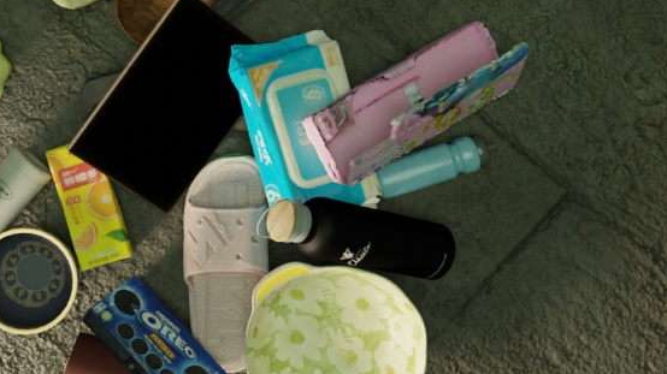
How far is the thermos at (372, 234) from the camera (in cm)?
111.4
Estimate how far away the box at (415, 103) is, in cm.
111.3
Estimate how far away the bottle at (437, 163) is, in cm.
117.6
